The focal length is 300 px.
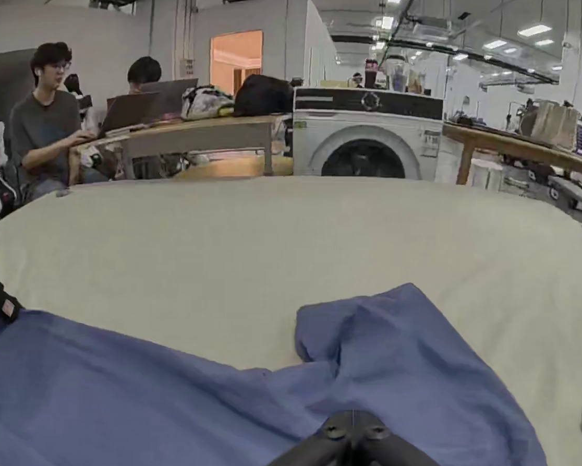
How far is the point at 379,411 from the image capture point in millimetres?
175

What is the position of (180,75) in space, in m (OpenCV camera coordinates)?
(-2.304, -3.161, 5.290)

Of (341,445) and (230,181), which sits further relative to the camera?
(230,181)

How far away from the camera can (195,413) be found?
0.629 ft

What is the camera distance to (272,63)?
541.6 cm

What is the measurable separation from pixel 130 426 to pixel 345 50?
26.590 ft

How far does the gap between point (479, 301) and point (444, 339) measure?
10.7 centimetres

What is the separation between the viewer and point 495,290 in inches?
12.04

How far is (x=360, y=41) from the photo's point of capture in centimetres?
645.3

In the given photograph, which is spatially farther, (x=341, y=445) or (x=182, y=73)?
(x=182, y=73)

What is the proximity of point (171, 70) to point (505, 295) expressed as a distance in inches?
251.25

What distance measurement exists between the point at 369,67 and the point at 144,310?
1.503 m

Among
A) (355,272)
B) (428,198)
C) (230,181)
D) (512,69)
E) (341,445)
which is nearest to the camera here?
(341,445)

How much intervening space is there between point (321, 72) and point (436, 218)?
7.227 metres

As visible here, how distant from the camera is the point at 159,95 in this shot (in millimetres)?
1297

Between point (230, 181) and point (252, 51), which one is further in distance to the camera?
point (252, 51)

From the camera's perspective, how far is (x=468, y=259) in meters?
0.384

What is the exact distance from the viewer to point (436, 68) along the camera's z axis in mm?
6069

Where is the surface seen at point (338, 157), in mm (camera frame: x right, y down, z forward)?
(182, -310, 1179)

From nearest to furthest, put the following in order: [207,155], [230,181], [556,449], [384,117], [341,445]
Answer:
[341,445] → [556,449] → [230,181] → [384,117] → [207,155]

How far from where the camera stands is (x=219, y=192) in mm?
746

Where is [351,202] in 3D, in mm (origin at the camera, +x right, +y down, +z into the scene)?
(127, -67, 628)

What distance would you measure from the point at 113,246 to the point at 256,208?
288 mm
